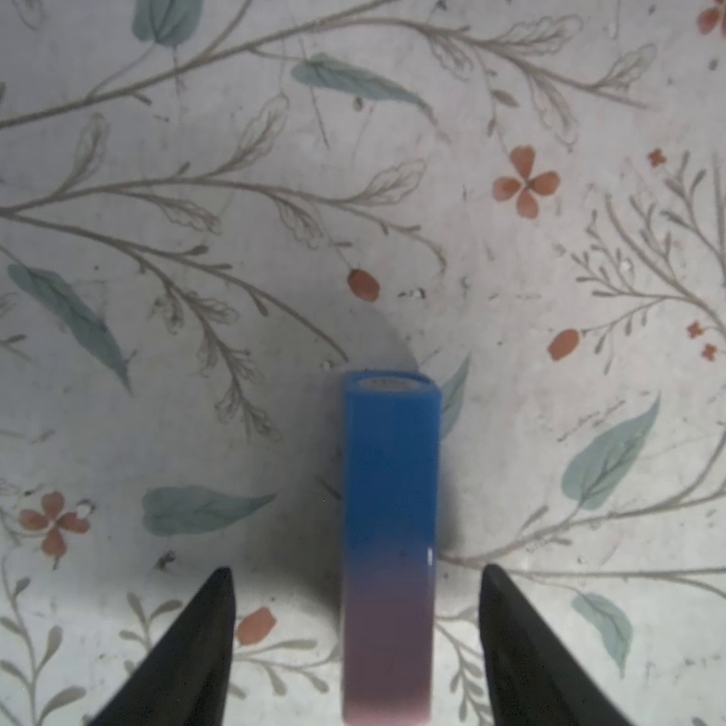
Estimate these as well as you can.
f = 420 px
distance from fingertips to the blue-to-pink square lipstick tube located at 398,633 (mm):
14
